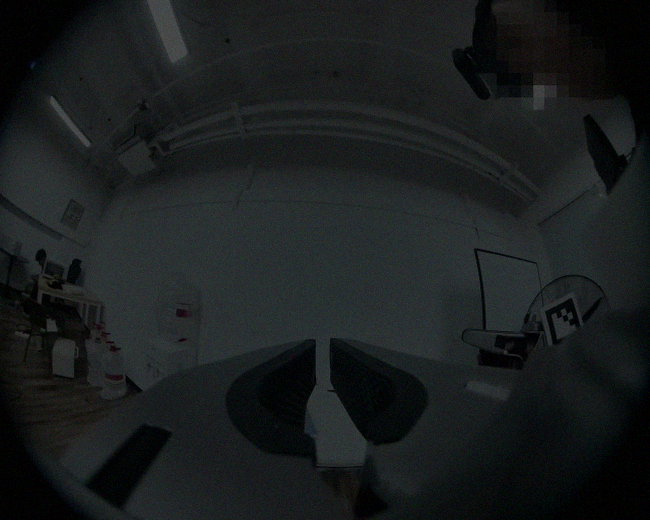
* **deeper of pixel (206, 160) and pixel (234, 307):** pixel (206, 160)
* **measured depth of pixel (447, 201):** 1391mm
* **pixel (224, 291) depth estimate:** 1057mm
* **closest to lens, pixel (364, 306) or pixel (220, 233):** pixel (364, 306)
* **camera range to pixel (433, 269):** 1115mm
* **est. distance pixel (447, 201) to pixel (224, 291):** 2357mm
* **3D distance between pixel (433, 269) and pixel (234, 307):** 1596mm
